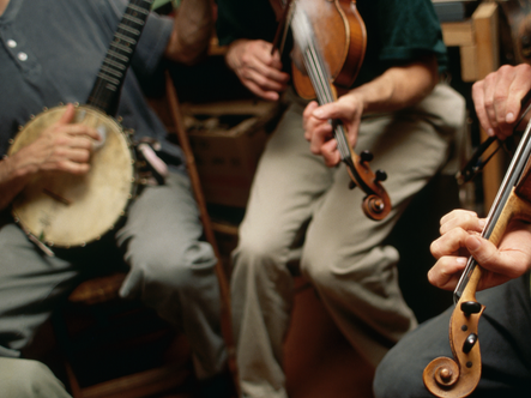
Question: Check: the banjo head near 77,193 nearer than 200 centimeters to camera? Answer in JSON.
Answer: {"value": true}

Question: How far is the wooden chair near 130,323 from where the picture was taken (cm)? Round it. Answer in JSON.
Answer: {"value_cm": 141}

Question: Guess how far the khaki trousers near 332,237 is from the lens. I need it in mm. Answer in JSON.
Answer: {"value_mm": 1127}

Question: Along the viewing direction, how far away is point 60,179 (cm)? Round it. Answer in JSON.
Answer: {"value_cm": 114}

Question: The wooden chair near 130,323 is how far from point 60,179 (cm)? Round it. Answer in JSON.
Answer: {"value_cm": 41}

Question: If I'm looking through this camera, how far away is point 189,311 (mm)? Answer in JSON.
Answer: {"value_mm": 1177}

